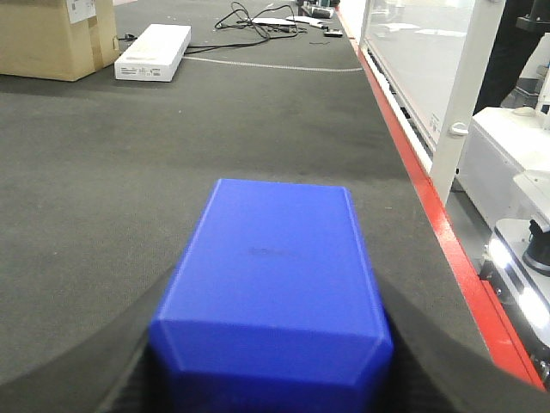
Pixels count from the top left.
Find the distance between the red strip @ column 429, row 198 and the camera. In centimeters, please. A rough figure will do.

Around 66 centimeters

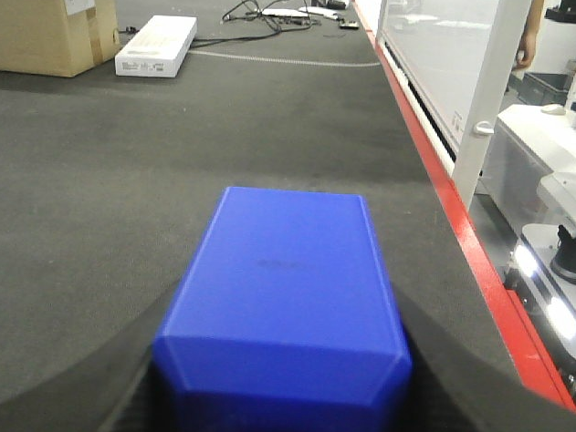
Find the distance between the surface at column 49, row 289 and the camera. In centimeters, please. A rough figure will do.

Around 46 centimeters

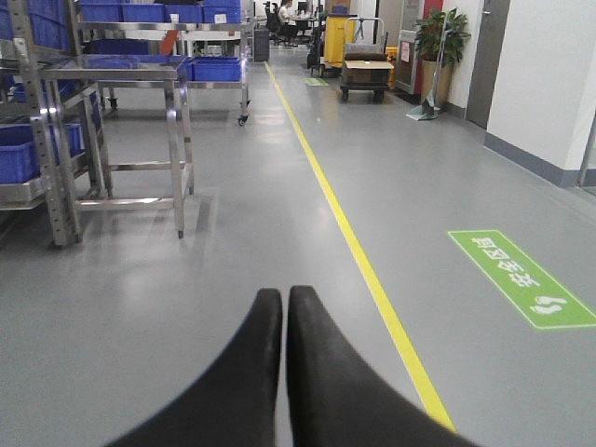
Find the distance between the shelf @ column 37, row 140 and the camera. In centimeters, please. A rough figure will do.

Around 184 centimeters

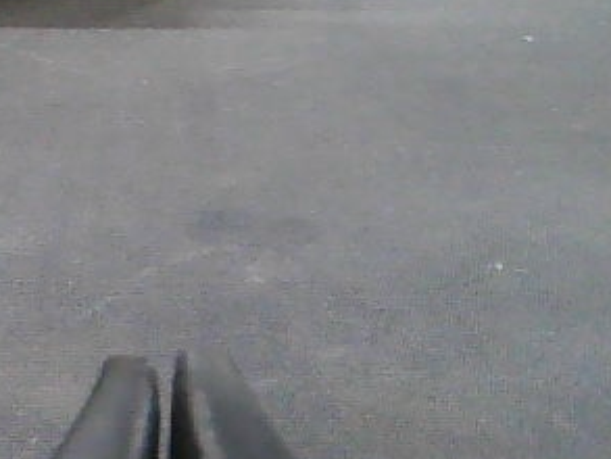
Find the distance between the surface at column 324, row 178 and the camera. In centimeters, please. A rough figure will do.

Around 61 centimeters

